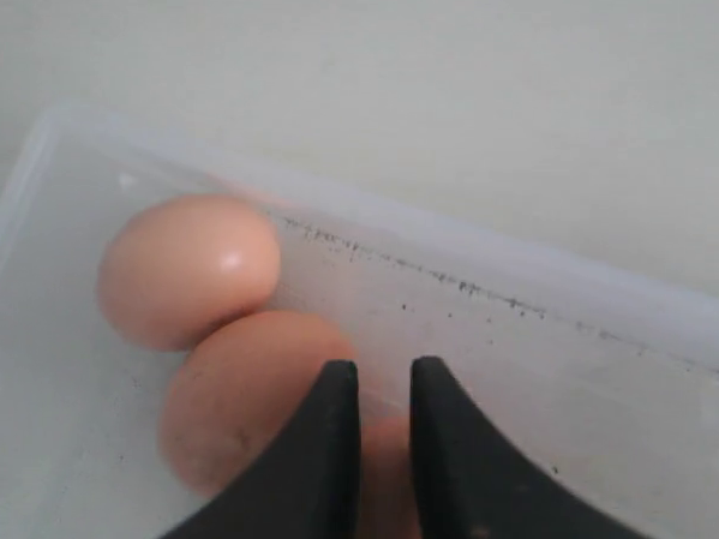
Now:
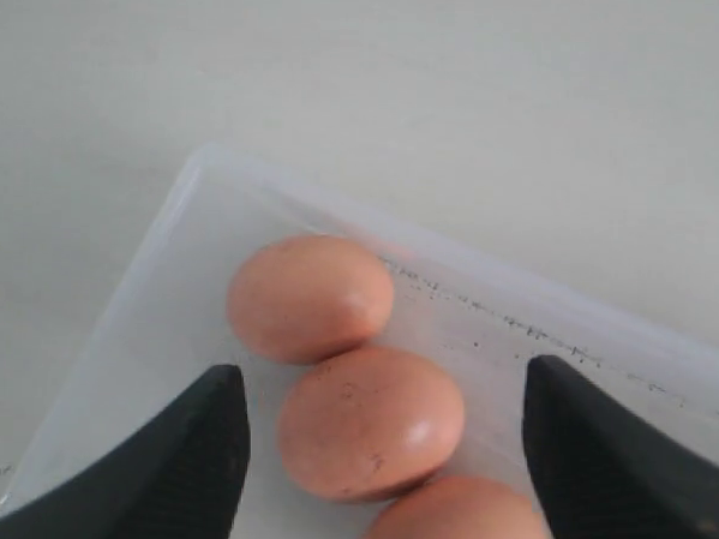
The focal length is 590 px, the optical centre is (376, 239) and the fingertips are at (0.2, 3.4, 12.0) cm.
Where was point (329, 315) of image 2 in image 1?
[204, 289]
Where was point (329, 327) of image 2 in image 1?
[205, 303]
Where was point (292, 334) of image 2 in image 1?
[165, 315]
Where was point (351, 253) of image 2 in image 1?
[231, 215]
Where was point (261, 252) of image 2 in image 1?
[132, 221]
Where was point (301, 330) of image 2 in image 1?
[175, 310]
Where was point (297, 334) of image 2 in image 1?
[170, 314]
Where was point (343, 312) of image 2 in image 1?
[221, 284]
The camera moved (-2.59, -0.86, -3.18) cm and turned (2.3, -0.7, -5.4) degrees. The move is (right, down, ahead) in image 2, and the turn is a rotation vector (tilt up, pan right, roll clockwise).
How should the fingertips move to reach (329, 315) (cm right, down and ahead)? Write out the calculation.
Same point in image 1: (204, 289)
Lens distortion: small
Without the rotation = (204, 289) rotated by (-2.3, 0.7, 5.4) degrees = (206, 297)
Parallax in x = 206 - 329 = -123 px
Pixels from centre = 206 - 376 = -170 px
Depth = (focal length * move right - pixels from centre * move ahead) / parallax = (590 * (-2.59) - (-170) * (-3.18)) / (-123) = (-1528.1 - 540.6) / (-123) = -2068.7 / (-123) = 16.8 cm
Right of the camera = (x - centre x) * depth / focal length = (329 - 376) * 16.8 / 590 = -1.3 cm
Down from the camera = (y - centre y) * depth / focal length = (315 - 239) * 16.8 / 590 = 2.2 cm
Offset = (right, down, depth) - fingertips = (-1.3, 2.2, 16.8) - (0.2, 3.4, 12.0) = (-1.5, -1.2, 4.8) cm
Between the fingers? no
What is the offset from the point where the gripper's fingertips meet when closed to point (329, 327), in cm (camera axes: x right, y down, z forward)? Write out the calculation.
Same point in image 1: (205, 303)
Lens distortion: small
Without the rotation = (205, 303) rotated by (-2.3, 0.7, 5.4) degrees = (206, 311)
Parallax in x = 206 - 329 = -123 px
Pixels from centre = 206 - 376 = -170 px
Depth = (focal length * move right - pixels from centre * move ahead) / parallax = (590 * (-2.59) - (-170) * (-3.18)) / (-123) = (-1528.1 - 540.6) / (-123) = -2068.7 / (-123) = 16.8 cm
Right of the camera = (x - centre x) * depth / focal length = (329 - 376) * 16.8 / 590 = -1.3 cm
Down from the camera = (y - centre y) * depth / focal length = (327 - 239) * 16.8 / 590 = 2.5 cm
Offset = (right, down, depth) - fingertips = (-1.3, 2.5, 16.8) - (0.2, 3.4, 12.0) = (-1.5, -0.9, 4.8) cm
Between the fingers? no
